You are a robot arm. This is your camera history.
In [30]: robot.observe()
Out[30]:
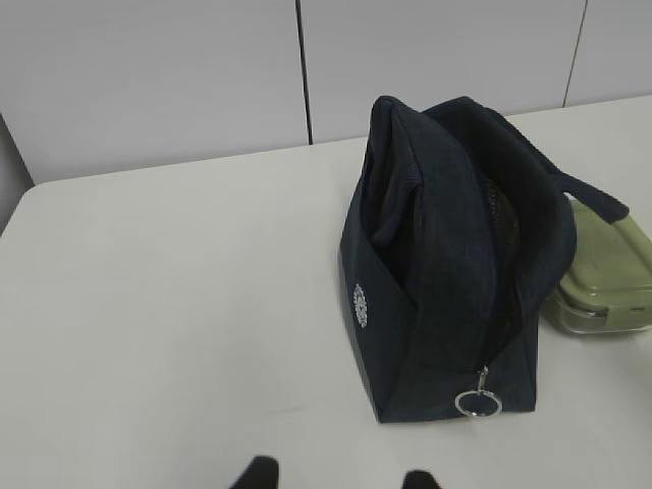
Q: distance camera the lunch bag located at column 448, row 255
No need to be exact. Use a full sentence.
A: The lunch bag located at column 448, row 255 appears at a camera distance of 296 mm.
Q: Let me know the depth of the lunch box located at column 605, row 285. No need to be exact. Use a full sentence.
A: In this image, the depth of the lunch box located at column 605, row 285 is roughly 406 mm.
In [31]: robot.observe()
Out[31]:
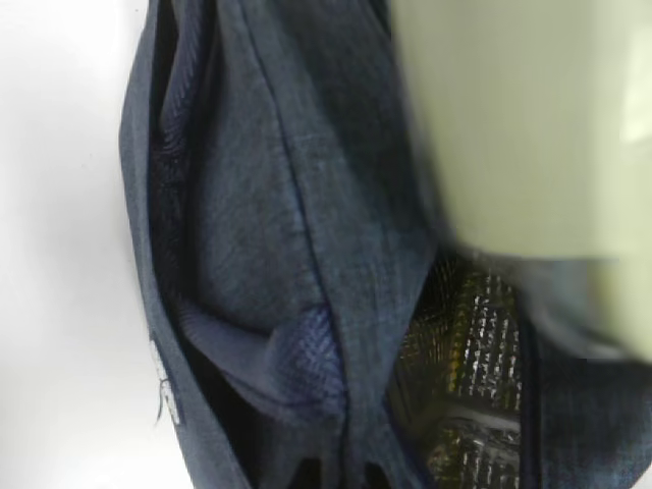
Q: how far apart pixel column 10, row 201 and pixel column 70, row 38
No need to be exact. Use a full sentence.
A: Between pixel column 10, row 201 and pixel column 70, row 38, the distance is 120 mm.
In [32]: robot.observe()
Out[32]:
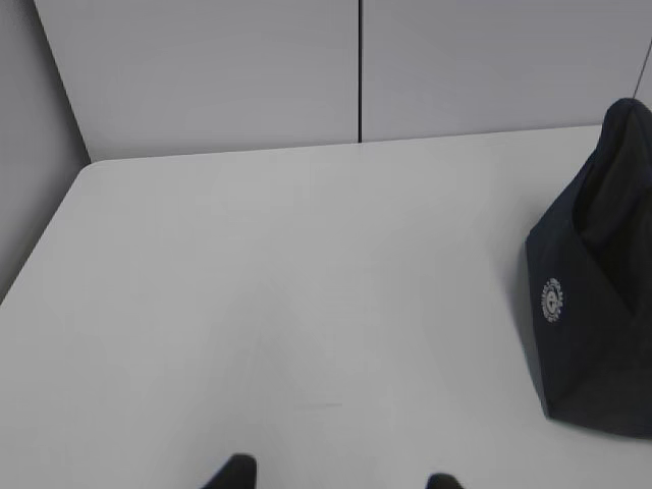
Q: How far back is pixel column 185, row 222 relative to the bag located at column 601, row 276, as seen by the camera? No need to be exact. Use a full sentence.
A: The distance from the camera to pixel column 185, row 222 exceeds that to the bag located at column 601, row 276 by 246 mm.
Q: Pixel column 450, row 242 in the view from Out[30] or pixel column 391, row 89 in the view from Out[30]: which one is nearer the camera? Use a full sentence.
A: Comparing pixel column 450, row 242 in the view from Out[30] and pixel column 391, row 89 in the view from Out[30], the smaller distance from the camera belongs to pixel column 450, row 242 in the view from Out[30].
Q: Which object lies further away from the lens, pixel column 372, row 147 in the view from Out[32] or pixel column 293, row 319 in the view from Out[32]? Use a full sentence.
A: Between pixel column 372, row 147 in the view from Out[32] and pixel column 293, row 319 in the view from Out[32], the one lying at greater depth is pixel column 372, row 147 in the view from Out[32].
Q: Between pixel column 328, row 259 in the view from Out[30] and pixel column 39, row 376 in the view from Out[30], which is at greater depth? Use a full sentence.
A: For pixel column 328, row 259 in the view from Out[30] versus pixel column 39, row 376 in the view from Out[30], the deeper object is pixel column 328, row 259 in the view from Out[30].
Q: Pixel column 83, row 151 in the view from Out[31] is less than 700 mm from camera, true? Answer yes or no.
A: yes
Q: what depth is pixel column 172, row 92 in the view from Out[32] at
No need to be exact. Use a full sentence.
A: Looking through the camera, pixel column 172, row 92 in the view from Out[32] is about 679 mm away.
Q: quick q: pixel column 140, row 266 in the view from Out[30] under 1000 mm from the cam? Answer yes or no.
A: yes
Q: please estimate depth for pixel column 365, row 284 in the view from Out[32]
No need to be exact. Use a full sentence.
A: The distance from the camera to pixel column 365, row 284 in the view from Out[32] is 504 mm.
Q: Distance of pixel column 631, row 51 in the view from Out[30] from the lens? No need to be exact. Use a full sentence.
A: Along the camera's viewing axis, pixel column 631, row 51 in the view from Out[30] is 753 mm out.
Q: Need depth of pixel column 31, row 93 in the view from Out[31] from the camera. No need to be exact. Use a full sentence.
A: The camera sees pixel column 31, row 93 in the view from Out[31] at a depth of 333 mm.
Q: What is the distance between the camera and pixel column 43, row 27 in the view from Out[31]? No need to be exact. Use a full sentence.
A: The distance between the camera and pixel column 43, row 27 in the view from Out[31] comes out to 344 mm.
